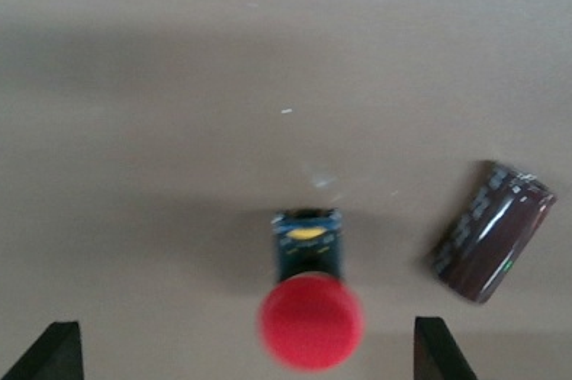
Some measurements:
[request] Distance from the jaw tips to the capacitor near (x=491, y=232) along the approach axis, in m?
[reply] 0.088 m in the pointing direction.
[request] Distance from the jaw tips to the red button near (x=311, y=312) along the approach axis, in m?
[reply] 0.039 m in the pointing direction.
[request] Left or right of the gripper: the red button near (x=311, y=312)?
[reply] From what I can see, right.
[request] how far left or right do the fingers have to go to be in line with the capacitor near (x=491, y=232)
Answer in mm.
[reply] Something like 102 mm to the right.
